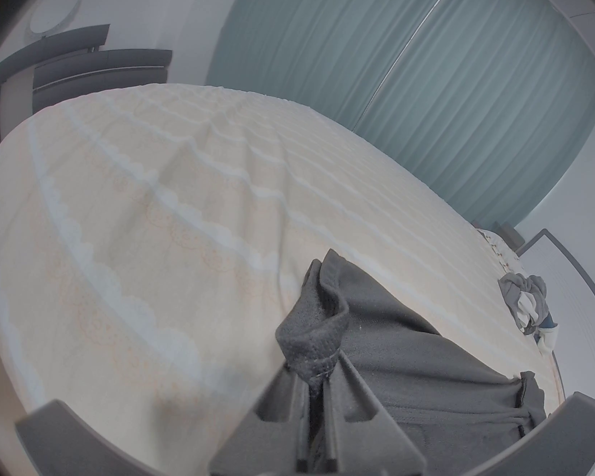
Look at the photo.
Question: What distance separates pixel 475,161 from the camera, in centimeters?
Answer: It's roughly 102.8 cm from the lens.

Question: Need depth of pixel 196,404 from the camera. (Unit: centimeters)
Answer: 6.0 cm or so.

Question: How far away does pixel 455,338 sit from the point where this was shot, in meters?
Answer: Roughly 0.156 m from the viewpoint.

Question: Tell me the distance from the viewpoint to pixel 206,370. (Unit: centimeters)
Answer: Estimated at 7.2 cm.

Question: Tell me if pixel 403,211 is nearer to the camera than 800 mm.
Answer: Yep

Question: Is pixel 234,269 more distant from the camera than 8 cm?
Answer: Yep

